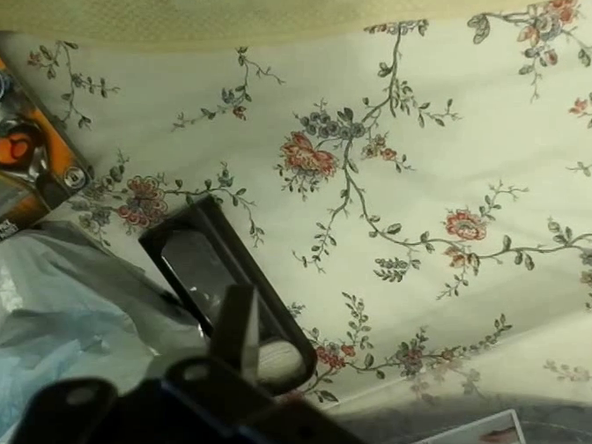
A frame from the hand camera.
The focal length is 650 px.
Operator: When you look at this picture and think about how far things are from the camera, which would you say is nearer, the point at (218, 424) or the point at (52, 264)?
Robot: The point at (218, 424).
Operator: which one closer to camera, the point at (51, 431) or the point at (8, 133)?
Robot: The point at (51, 431).
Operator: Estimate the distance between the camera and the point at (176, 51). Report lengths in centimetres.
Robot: 40.0 centimeters.
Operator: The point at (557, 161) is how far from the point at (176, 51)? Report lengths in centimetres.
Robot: 24.4 centimeters.
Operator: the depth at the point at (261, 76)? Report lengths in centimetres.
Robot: 40.1 centimeters.
